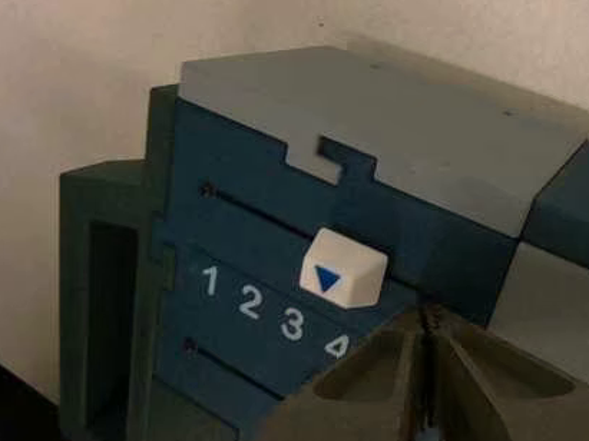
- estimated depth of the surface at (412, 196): 0.141 m
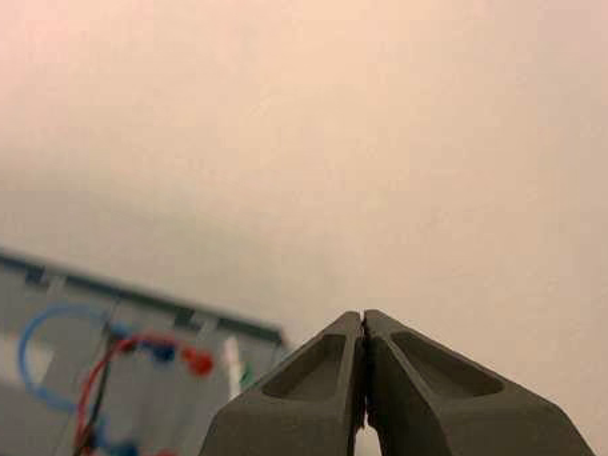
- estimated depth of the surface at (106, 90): 0.515 m
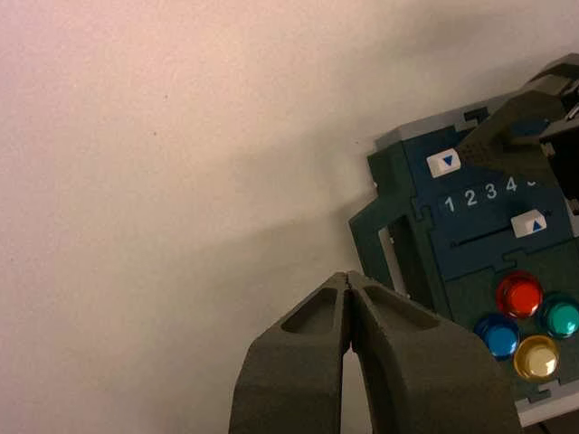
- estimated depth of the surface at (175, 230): 0.348 m
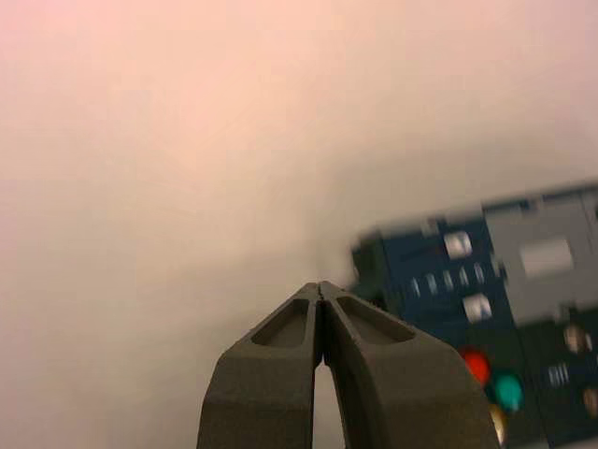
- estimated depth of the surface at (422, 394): 0.071 m
